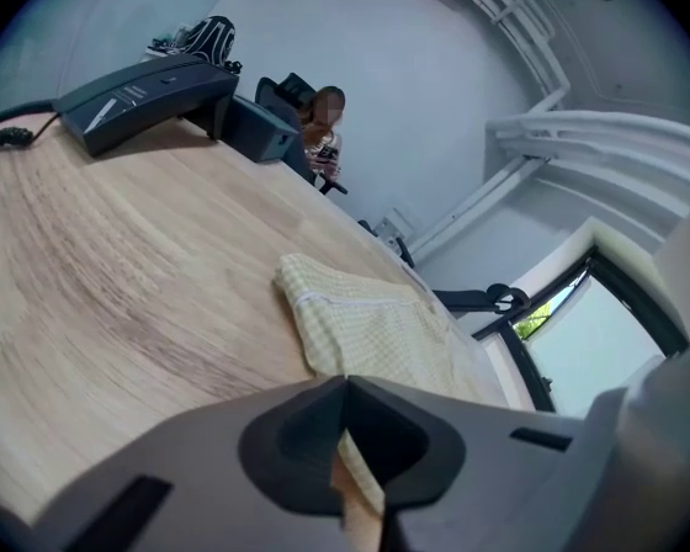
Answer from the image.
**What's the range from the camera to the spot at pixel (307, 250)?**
roughly 20.3 centimeters

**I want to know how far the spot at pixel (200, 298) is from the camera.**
roughly 9.0 centimeters

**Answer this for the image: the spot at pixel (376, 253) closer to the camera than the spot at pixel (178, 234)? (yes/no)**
no

